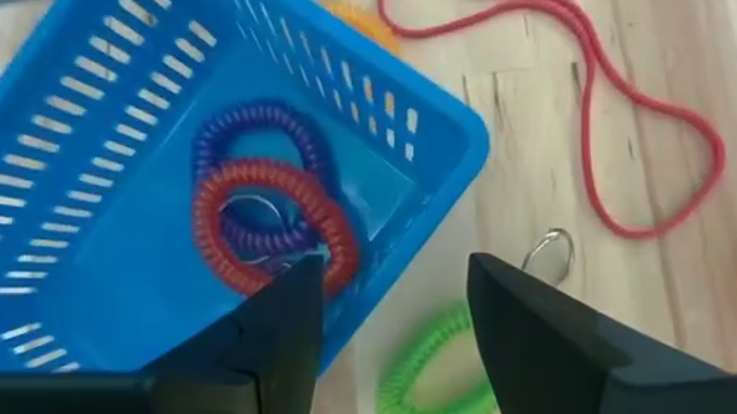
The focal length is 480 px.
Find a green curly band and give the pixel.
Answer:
(429, 370)

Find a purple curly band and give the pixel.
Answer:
[259,121]

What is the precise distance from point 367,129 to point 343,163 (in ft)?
0.060

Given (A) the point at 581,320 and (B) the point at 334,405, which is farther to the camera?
(B) the point at 334,405

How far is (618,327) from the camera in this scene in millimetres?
71

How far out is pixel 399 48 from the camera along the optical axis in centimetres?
17.4

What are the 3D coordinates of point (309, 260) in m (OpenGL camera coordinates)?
(-0.012, -0.011, -0.101)

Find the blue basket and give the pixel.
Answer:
[61,172]

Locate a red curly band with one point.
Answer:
(238, 253)

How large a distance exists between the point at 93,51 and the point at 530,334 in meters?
0.141

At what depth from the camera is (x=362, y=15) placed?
0.579 feet

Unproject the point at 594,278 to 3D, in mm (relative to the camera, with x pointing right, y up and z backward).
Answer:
(70, -22, -151)

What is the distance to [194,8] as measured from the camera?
0.156 metres

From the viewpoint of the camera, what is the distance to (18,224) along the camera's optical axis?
15.3 centimetres

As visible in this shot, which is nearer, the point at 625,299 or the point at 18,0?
the point at 625,299

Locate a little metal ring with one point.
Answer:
(550, 249)

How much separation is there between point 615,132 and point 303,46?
0.104m

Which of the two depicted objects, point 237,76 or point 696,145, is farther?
point 237,76

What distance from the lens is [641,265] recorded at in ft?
0.488

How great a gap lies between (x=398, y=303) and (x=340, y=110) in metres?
0.067

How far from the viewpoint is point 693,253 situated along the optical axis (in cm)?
14.7

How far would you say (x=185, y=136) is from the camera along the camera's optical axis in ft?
0.586
